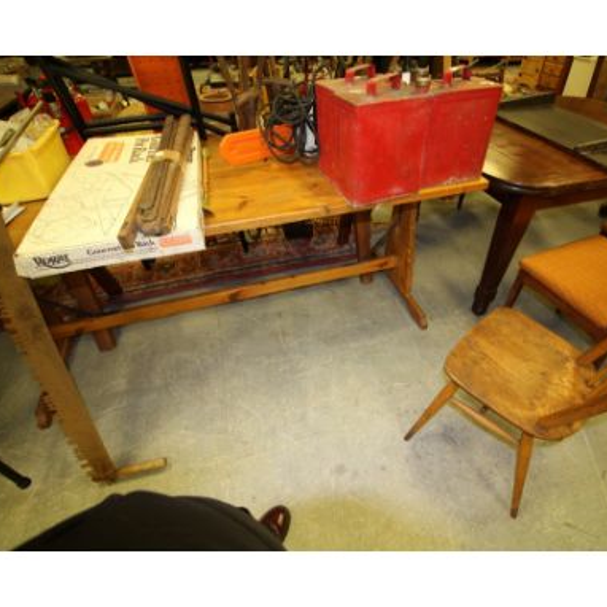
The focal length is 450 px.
Measured from the camera, the farther of the cardboard box at <105, 210> and the orange seat cushion at <593, 277> is the orange seat cushion.
The object referred to as the cardboard box at <105, 210> is roughly 0.5m long.
